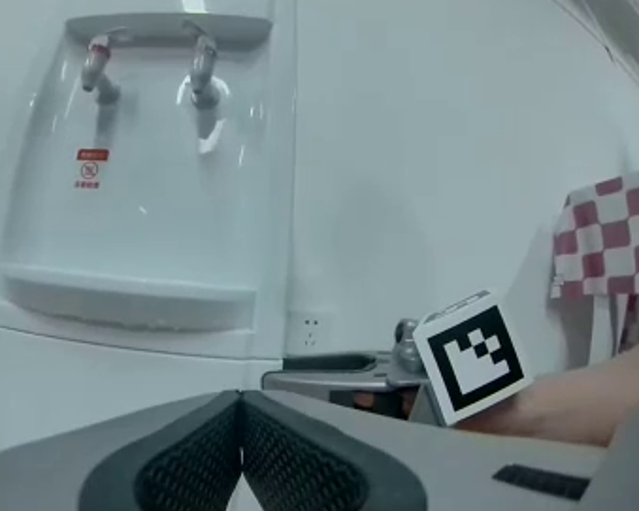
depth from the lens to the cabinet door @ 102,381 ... 178mm
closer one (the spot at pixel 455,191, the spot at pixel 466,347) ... The spot at pixel 466,347
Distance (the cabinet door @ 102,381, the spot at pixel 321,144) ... 558mm
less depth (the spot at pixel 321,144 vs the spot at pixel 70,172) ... The spot at pixel 70,172
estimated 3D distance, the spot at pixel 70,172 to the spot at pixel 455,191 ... 741mm
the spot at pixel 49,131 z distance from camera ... 187mm
